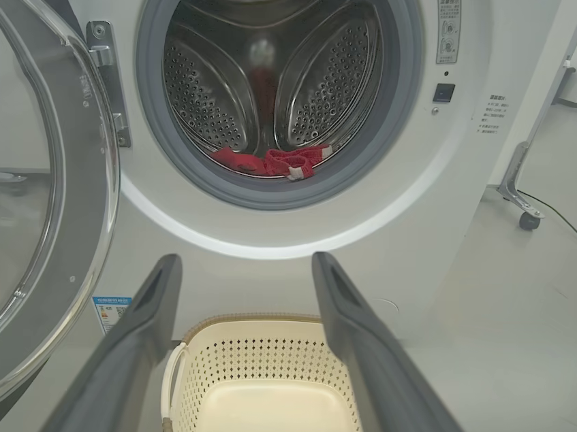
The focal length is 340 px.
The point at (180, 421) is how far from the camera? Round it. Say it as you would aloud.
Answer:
forty centimetres
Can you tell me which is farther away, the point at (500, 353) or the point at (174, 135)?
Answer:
the point at (500, 353)
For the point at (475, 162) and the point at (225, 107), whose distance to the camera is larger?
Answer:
the point at (225, 107)
